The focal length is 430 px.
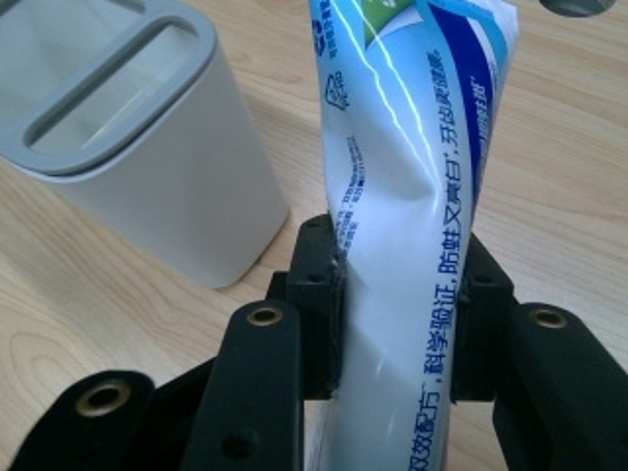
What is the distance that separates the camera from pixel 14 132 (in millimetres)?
139

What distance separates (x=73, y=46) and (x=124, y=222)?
0.255 ft

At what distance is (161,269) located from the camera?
0.795 feet

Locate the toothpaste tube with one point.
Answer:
(403,197)

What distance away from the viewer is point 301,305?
0.077m

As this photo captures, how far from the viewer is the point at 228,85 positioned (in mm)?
155

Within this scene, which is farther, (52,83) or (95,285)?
(95,285)

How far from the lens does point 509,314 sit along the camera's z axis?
72 millimetres

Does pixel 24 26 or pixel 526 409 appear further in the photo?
pixel 24 26

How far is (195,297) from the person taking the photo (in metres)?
0.231

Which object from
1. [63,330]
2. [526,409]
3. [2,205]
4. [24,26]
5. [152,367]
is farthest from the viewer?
[2,205]

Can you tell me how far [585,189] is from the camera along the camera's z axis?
0.688 ft

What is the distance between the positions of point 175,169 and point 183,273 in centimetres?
6.9

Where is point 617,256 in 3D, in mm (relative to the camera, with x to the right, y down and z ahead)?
(145, 10, 192)

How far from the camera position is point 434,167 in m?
0.067

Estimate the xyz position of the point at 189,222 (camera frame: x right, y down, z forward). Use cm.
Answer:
(-4.9, -0.5, 17.3)

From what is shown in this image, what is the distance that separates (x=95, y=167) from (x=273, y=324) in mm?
90

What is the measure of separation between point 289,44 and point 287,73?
0.094ft
